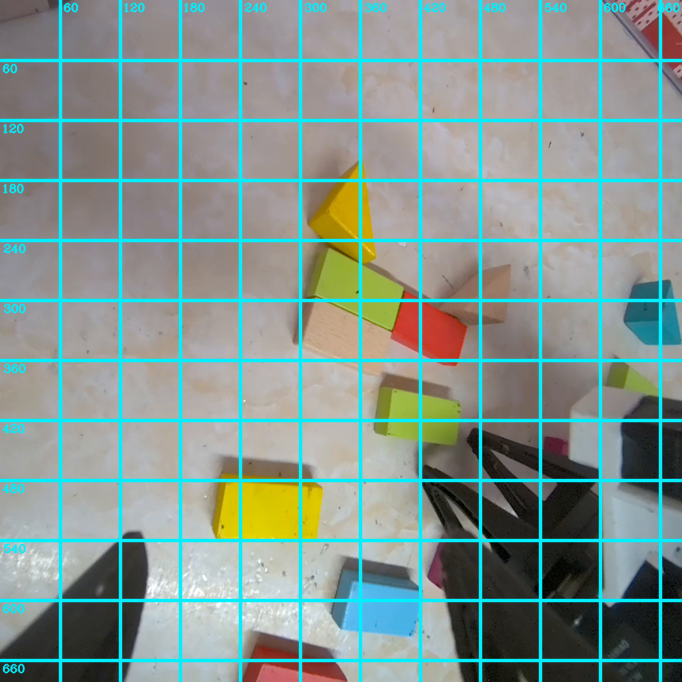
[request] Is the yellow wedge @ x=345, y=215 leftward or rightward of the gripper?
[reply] right
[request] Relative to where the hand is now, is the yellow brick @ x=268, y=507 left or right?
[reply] left
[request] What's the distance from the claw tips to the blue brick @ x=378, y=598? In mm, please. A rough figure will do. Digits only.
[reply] 190
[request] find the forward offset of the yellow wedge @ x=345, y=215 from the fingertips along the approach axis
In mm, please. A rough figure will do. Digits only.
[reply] 168
